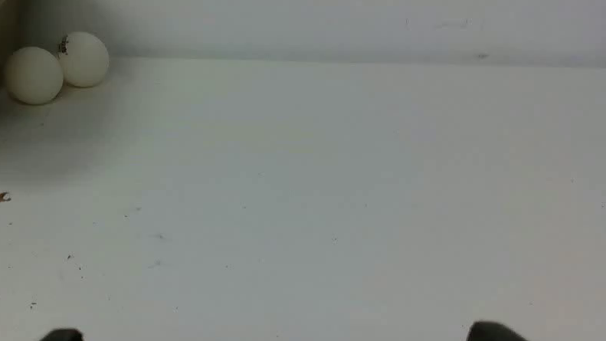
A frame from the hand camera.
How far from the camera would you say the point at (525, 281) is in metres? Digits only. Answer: 0.375
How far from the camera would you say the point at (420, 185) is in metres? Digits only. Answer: 0.446
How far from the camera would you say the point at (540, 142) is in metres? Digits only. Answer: 0.501
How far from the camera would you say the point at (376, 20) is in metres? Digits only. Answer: 0.586
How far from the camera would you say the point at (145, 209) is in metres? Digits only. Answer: 0.402
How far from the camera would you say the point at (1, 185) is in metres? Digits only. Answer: 0.411
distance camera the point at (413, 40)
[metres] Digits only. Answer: 0.597
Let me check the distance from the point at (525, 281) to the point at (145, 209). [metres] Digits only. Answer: 0.214
